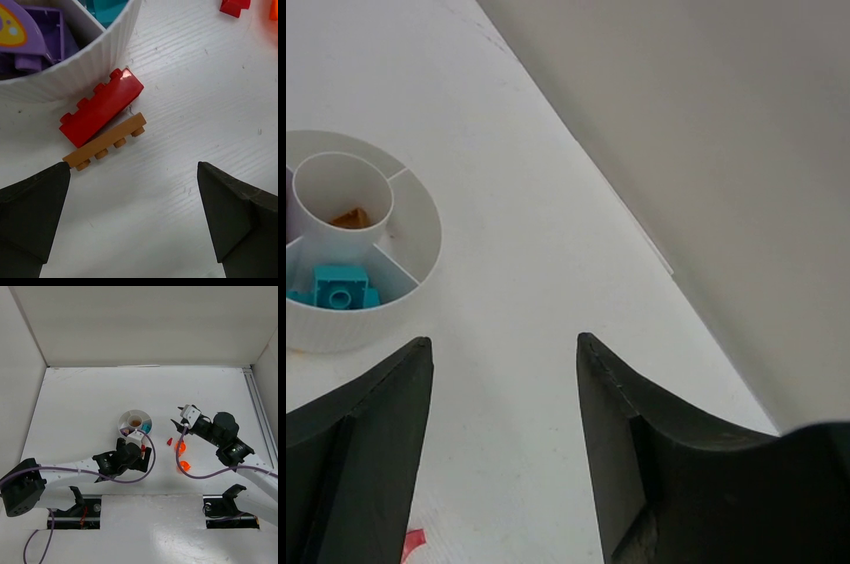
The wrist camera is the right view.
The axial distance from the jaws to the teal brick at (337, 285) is 10.6 centimetres.
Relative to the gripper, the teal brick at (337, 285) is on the left.
